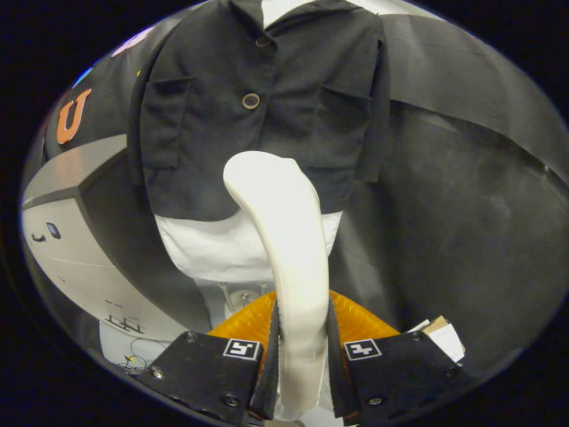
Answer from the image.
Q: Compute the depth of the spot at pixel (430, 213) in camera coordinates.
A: approx. 30.1cm
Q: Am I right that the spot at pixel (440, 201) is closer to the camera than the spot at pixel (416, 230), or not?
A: yes
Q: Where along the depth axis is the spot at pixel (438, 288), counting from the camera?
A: approx. 27.5cm
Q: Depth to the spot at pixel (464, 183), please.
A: approx. 23.1cm
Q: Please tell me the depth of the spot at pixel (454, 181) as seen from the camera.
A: approx. 24.7cm
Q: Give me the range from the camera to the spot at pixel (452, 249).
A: approx. 26.9cm
